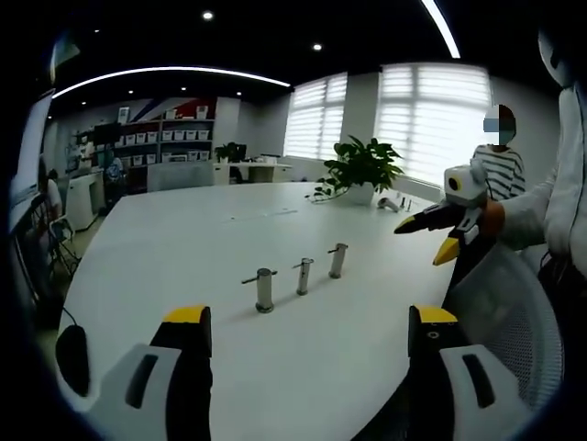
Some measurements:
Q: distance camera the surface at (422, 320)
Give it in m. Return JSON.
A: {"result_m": 0.082}
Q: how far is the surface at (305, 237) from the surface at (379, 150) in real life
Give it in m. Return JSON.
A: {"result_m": 0.658}
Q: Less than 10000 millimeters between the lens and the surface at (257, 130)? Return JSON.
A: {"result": true}
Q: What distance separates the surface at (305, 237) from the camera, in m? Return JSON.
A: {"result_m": 0.525}
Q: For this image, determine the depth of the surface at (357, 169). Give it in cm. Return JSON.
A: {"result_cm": 91.1}
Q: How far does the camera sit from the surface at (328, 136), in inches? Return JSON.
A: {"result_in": 131.2}
